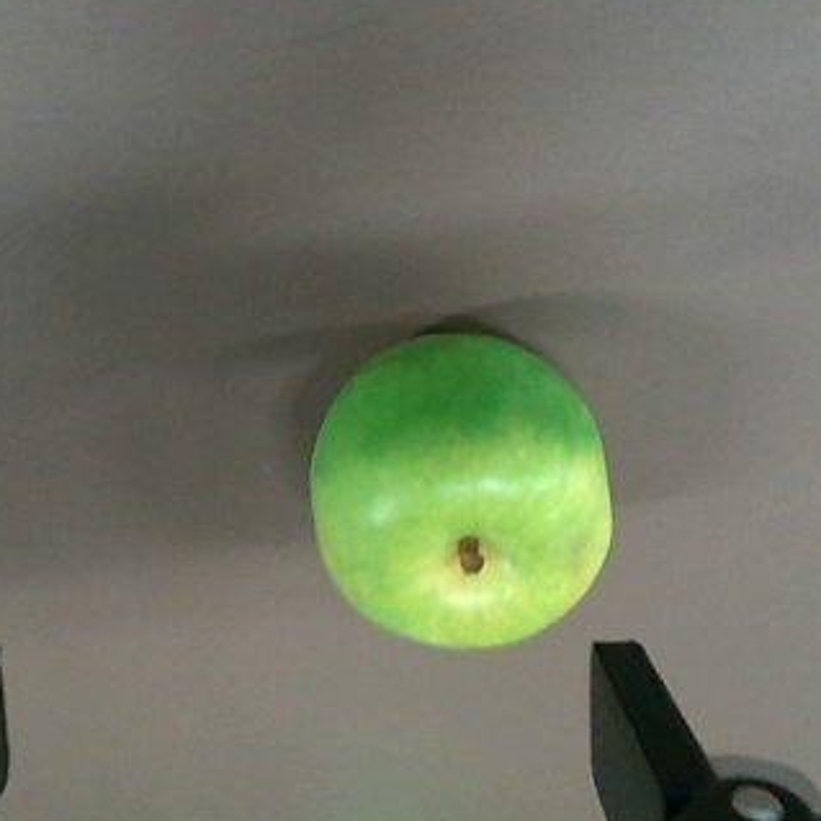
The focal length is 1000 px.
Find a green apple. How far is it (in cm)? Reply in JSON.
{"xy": [464, 508], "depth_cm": 24.6}
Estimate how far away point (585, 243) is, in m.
0.28
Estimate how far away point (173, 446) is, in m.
0.32
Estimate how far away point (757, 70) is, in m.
0.25
